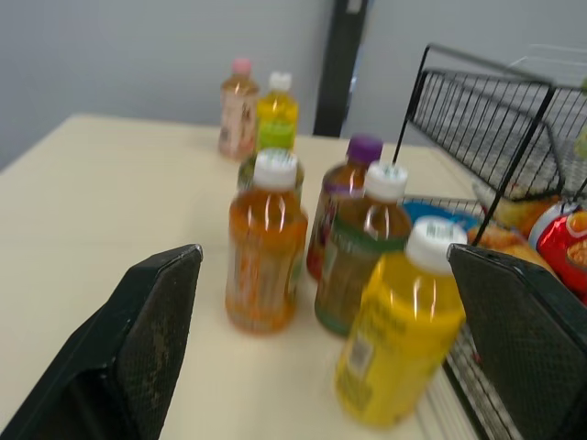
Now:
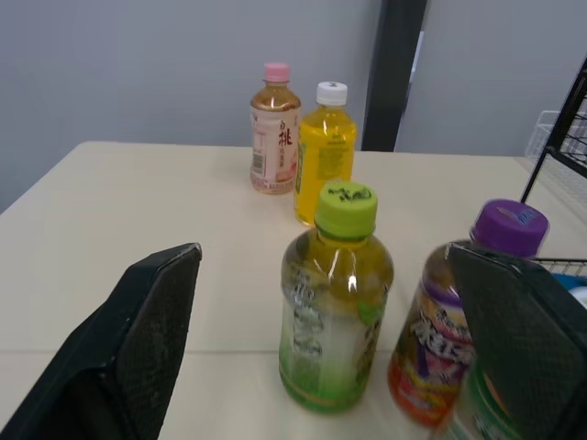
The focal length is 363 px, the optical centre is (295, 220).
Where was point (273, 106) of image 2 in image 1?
[238, 91]
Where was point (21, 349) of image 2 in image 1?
[54, 242]
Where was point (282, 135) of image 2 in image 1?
[244, 113]
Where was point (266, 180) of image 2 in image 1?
[230, 148]
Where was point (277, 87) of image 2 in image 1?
[241, 76]
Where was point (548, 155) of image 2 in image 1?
[409, 121]
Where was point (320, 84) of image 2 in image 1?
[273, 73]
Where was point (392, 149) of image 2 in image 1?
[338, 136]
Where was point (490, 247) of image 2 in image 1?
[352, 158]
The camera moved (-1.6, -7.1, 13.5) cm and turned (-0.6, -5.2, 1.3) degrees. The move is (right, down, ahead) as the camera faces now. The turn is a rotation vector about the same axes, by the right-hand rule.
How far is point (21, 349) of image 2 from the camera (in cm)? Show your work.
Same point in image 1: (54, 242)
Lens distortion: small
Without the rotation = (54, 242) rotated by (0.6, 5.2, -1.3) degrees = (99, 242)
Disparity in y = 242 - 349 = -107 px
Pixels from centre = 242 - 220 = 22 px
Depth = (focal length * move down - pixels from centre * move ahead) / disparity = (363 * (-7.1) - 22 * 13.5) / (-107) = (-2577.3 - 297) / (-107) = -2874.3 / (-107) = 26.9 cm
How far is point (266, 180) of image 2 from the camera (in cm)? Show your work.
Same point in image 1: (230, 148)
Lens distortion: small
Without the rotation = (230, 148) rotated by (0.6, 5.2, -1.3) degrees = (262, 146)
Disparity in y = 146 - 180 = -34 px
Pixels from centre = 146 - 220 = -74 px
Depth = (focal length * move down - pixels from centre * move ahead) / disparity = (363 * (-7.1) - (-74) * 13.5) / (-34) = (-2577.3 - (-999)) / (-34) = -1578.3 / (-34) = 46.4 cm
